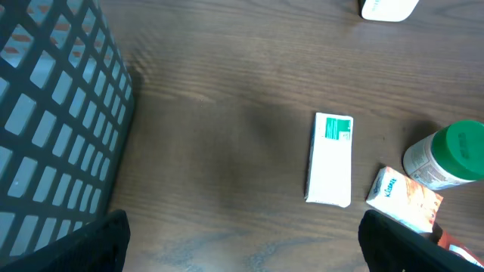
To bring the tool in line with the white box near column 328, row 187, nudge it right.
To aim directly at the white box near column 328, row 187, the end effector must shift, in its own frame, down.
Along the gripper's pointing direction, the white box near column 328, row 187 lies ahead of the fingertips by 17.3cm.
